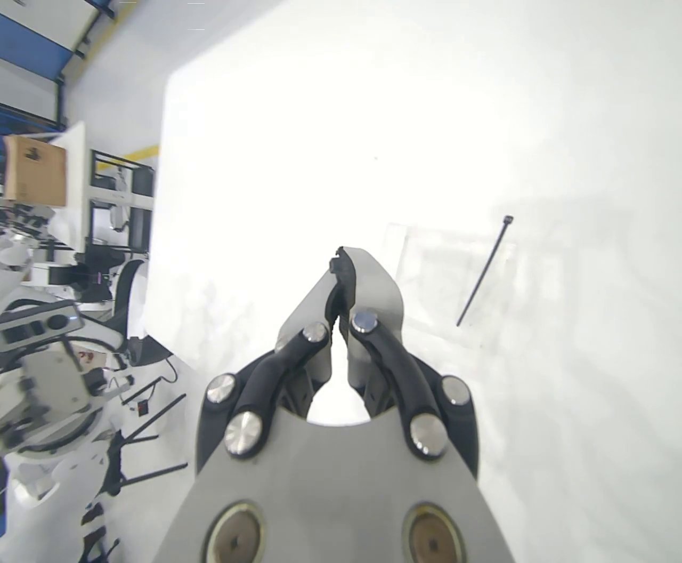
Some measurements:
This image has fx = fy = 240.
1. Do you think the bench @ <320, 134> or the spot at pixel <149, 500> is closer to the camera?
1. the bench @ <320, 134>
2. the spot at pixel <149, 500>
1. the bench @ <320, 134>
2. Tell me the distance from the viewpoint to the spot at pixel <430, 45>.
1. 0.152 metres
2. 0.214 metres
3. 0.108 metres
2. 0.214 metres
3. Estimate how far from the lens the spot at pixel <118, 63> is.
1. 4.722 metres
2. 2.409 metres
2. 2.409 metres
4. How far does the camera sit from the spot at pixel <411, 504>?
1. 0.047 metres
2. 0.025 metres
3. 0.013 metres
1. 0.047 metres
5. depth from camera for the spot at pixel <493, 338>
1. 0.193 metres
2. 0.103 metres
1. 0.193 metres
6. Of the spot at pixel <613, 359> and the spot at pixel <139, 35>, which is a longer way from the camera?
1. the spot at pixel <139, 35>
2. the spot at pixel <613, 359>
1. the spot at pixel <139, 35>
